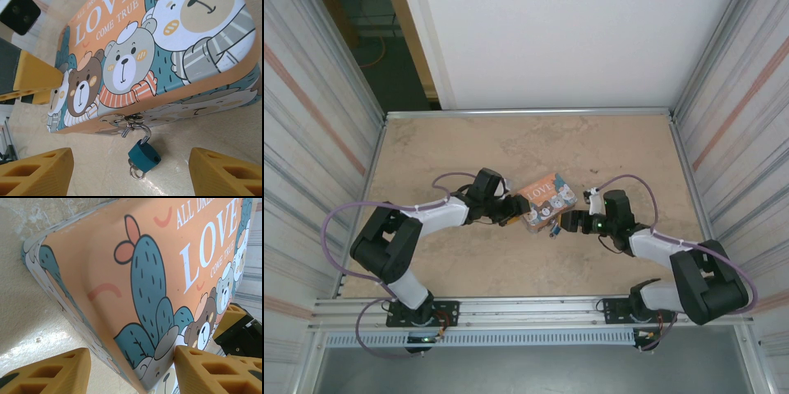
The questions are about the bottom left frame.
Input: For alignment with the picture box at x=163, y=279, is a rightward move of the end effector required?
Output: yes
